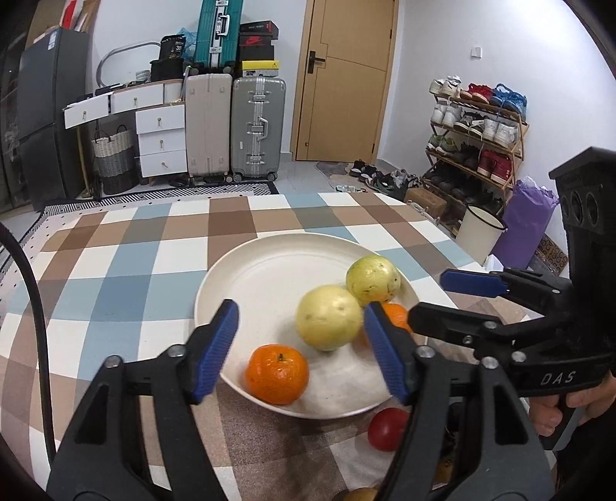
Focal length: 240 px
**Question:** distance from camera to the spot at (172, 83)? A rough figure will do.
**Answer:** The spot at (172, 83) appears at a camera distance of 117 cm.

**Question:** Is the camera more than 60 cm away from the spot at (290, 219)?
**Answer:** no

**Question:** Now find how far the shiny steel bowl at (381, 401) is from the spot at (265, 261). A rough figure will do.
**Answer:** I can't see the shiny steel bowl here.

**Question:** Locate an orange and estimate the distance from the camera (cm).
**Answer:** (395, 312), 19 cm

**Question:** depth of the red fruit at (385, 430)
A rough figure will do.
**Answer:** Along the camera's viewing axis, the red fruit at (385, 430) is 12 cm out.

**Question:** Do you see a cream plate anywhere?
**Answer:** yes

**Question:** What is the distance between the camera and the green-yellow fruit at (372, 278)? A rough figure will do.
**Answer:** Seen from the camera, the green-yellow fruit at (372, 278) lies at a depth of 22 cm.

